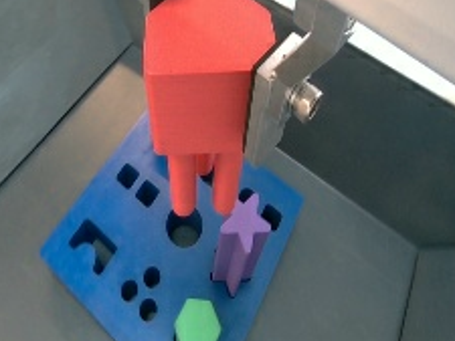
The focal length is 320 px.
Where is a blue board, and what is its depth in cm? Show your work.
Pixel: (114, 249)
Endpoints: (66, 217), (258, 306)
Size in the image = sqrt((258 - 66)**2 + (306 - 217)**2) = 212 px
True size ~ 23.5 cm
Distance from the camera = focal length * true size / size in the image = 320 * 23.5 / 212 = 35.5 cm
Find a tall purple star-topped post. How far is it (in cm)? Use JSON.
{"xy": [243, 235], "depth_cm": 26.5}
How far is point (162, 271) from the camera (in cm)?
35.2
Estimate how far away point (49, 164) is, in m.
0.463
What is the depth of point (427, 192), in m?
0.382
